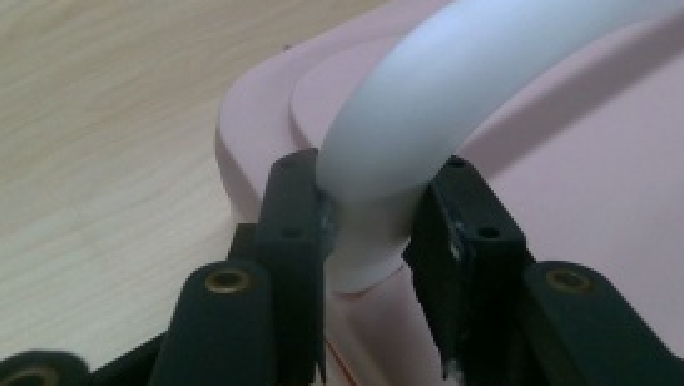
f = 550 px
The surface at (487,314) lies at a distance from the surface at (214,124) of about 10.2 inches.
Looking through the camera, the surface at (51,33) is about 12.1 inches away.
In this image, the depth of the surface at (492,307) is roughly 3.2 inches.
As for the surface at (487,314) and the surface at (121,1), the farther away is the surface at (121,1).
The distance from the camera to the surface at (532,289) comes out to 2.8 inches.
